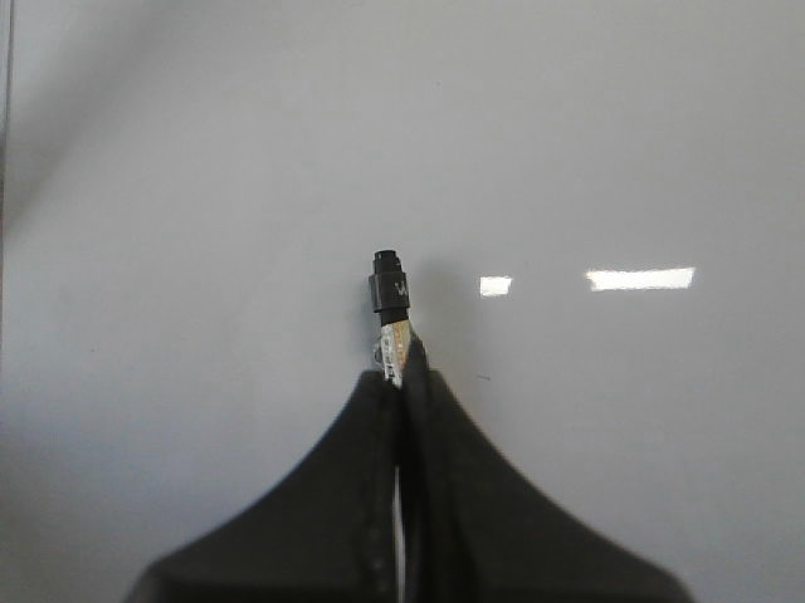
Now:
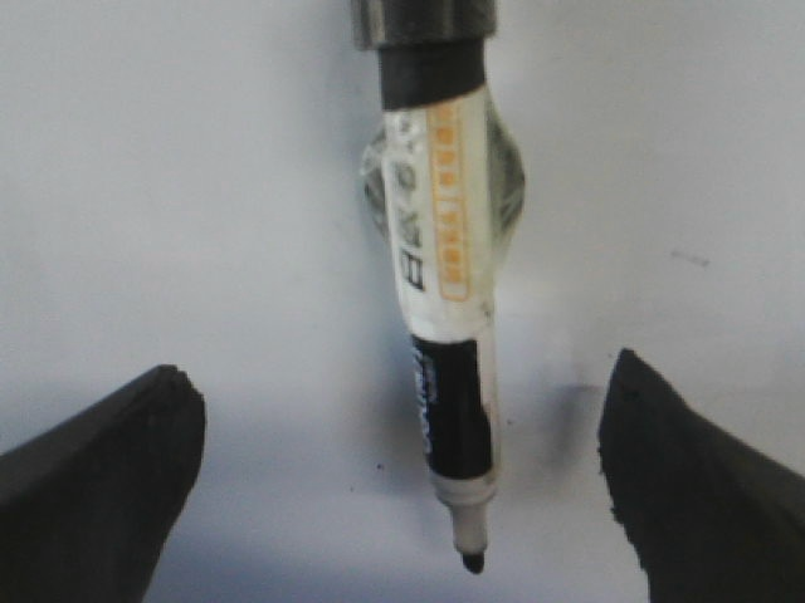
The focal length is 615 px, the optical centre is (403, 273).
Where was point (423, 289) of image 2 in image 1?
moved
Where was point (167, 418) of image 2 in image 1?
on the gripper
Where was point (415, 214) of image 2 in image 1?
moved
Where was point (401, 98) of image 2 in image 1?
moved
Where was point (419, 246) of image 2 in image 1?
moved
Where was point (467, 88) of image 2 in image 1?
moved
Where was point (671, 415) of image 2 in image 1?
on the gripper
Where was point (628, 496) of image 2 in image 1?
on the gripper
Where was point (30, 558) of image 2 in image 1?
on the gripper
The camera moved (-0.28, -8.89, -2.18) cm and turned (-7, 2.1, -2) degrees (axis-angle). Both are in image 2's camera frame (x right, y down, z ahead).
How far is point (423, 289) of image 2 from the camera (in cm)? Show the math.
In image 1: it moved, so can't triangulate
Estimated depth ~ 8.7 cm
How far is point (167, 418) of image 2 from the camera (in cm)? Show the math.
In image 1: it moves with the camera, so can't triangulate
Estimated depth ~ 9.4 cm
